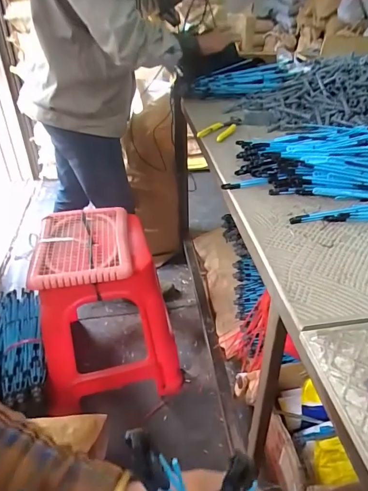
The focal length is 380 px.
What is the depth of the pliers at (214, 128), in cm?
93.7
